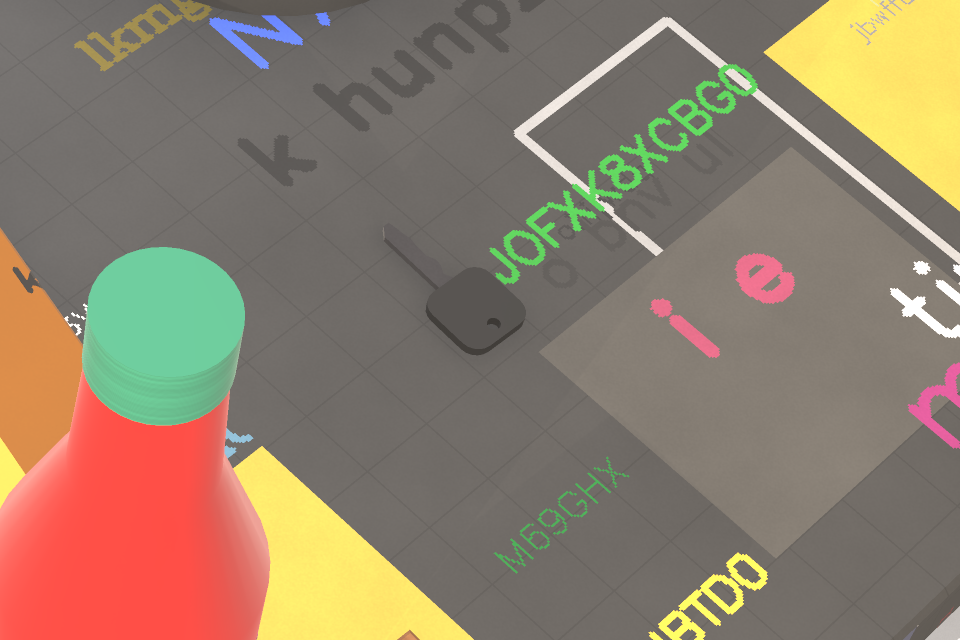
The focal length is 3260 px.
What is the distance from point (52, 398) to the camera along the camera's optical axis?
0.808 meters

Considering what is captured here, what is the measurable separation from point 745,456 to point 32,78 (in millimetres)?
232

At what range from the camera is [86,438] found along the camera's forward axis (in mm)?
641

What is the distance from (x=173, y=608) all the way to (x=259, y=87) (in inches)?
12.12

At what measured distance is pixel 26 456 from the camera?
798mm

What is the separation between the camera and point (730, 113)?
3.194 feet

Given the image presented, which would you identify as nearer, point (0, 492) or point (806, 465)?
point (0, 492)

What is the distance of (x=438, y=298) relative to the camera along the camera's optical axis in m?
0.914

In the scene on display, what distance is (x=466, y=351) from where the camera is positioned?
0.908 metres

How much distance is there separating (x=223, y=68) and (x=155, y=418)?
1.120 ft

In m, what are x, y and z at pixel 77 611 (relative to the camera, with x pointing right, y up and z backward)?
(-0.083, -0.060, -0.670)

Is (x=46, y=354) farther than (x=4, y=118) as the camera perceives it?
No

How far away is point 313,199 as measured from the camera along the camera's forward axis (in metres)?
0.930

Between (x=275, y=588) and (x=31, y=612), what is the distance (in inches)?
7.26

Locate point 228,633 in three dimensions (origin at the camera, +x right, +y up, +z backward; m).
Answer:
(-0.053, -0.066, -0.684)

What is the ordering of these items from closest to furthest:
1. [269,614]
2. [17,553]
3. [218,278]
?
[218,278] → [17,553] → [269,614]

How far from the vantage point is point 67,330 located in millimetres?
821
